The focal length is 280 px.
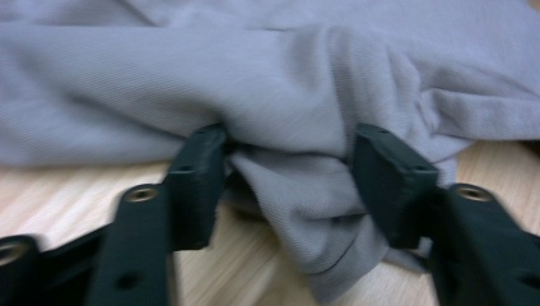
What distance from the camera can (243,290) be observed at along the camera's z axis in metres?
0.104

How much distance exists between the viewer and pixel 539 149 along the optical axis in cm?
14.6

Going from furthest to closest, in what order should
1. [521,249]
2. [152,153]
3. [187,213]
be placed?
[152,153], [187,213], [521,249]

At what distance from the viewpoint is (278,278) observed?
0.091 meters

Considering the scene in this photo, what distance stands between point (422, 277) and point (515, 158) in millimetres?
94

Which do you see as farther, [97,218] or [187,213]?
[97,218]

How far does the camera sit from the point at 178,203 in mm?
77

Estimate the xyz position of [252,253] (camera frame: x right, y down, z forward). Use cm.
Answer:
(-0.7, 3.9, 10.7)

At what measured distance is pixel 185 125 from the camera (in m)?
0.109

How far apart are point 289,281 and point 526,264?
6.1 cm

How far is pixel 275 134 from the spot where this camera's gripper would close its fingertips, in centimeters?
0.7

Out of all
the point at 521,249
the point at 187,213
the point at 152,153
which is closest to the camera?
the point at 521,249

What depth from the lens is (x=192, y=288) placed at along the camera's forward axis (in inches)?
4.04

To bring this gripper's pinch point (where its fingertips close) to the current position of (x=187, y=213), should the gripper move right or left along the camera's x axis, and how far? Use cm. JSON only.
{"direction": "left", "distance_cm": 2.8}

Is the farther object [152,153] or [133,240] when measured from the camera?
[152,153]

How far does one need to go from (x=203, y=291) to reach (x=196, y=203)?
0.046m

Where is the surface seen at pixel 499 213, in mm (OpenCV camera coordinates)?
(54, 14, 65)

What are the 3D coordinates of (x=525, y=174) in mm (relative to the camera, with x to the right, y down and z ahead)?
(130, 11, 140)

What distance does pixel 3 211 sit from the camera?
0.110m

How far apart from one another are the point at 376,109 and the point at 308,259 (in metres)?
0.066

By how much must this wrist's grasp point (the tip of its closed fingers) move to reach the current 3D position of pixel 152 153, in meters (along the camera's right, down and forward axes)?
(-0.051, 0.005, 0.001)

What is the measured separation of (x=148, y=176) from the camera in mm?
105

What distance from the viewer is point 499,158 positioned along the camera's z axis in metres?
0.140

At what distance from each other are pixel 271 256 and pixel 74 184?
90 millimetres

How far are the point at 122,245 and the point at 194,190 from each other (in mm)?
23
